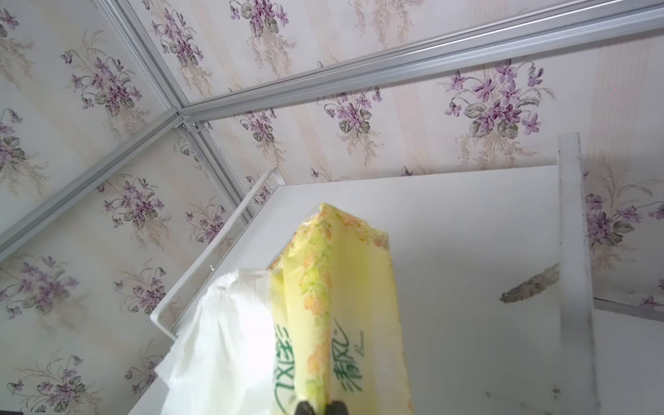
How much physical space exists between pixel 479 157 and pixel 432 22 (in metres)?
0.189

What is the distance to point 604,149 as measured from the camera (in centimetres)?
41.4

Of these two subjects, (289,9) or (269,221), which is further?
(289,9)

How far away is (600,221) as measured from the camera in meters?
0.465

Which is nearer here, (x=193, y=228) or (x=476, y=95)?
(x=476, y=95)

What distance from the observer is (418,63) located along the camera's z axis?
42.2 centimetres

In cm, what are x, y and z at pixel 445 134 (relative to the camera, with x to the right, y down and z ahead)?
(16.8, -10.0, 50.5)

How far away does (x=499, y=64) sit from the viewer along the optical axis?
16.41 inches

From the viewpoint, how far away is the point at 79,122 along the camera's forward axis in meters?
0.618

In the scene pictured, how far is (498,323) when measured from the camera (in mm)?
179

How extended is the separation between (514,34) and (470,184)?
0.178m

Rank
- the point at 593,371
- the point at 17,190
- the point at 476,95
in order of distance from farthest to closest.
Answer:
1. the point at 17,190
2. the point at 476,95
3. the point at 593,371

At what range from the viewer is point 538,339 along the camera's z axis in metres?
0.165

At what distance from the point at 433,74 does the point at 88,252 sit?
28.24 inches

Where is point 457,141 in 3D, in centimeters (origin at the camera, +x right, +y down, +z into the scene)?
(18.5, -8.9, 50.3)

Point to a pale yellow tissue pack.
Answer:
(344,328)

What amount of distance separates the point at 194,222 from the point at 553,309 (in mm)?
806

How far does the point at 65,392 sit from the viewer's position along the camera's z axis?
2.021 feet
